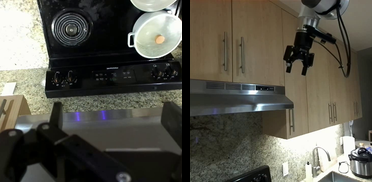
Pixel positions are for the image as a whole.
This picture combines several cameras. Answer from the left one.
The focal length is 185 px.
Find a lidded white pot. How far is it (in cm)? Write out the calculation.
Position in the image: (148, 43)
Edges: (137, 20), (175, 48)
Size in pixels = √((175 - 137)² + (48 - 20)²) = 47 px
Real size ≈ 25.0 cm
Depth = focal length · real size / size in pixels = 185 · 25.0 / 47 = 98.4 cm
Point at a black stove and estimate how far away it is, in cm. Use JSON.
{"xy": [102, 33], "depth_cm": 105.4}
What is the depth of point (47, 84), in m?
0.993
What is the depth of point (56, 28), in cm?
102.5
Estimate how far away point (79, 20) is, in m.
1.000
